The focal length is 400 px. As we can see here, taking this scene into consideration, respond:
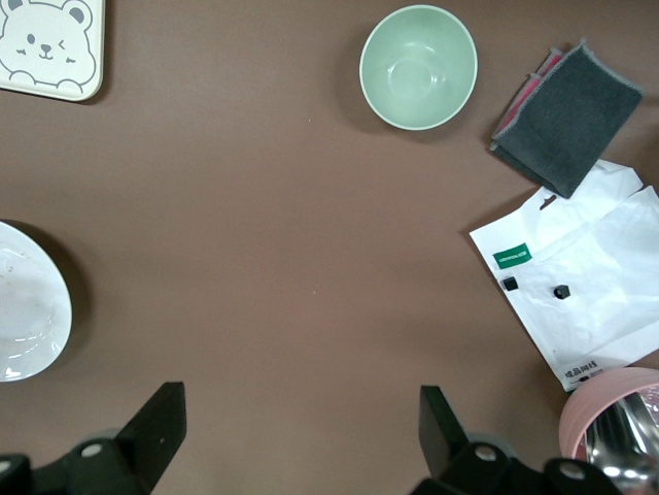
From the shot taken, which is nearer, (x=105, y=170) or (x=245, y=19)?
(x=245, y=19)

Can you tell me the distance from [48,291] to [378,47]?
508mm

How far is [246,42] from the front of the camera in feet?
1.49

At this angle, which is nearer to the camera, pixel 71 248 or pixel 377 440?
pixel 71 248

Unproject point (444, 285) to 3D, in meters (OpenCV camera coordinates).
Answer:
(0.144, 0.046, 0.511)

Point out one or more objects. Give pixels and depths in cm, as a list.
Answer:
- white bag [577,272]: 49.3 cm

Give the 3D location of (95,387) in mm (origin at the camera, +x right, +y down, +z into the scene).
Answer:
(-337, 196, 562)

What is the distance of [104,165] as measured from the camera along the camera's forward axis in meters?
0.49

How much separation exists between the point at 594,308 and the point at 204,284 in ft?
1.65

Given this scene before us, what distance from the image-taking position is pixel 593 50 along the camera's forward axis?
44.4 centimetres

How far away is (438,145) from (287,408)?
40.4cm

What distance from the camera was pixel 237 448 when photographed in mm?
577

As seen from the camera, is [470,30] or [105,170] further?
[105,170]

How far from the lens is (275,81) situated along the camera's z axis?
0.46 metres

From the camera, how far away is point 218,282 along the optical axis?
0.52 metres

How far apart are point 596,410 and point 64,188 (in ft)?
2.28

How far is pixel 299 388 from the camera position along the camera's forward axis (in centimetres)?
55.2

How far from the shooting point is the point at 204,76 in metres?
0.46
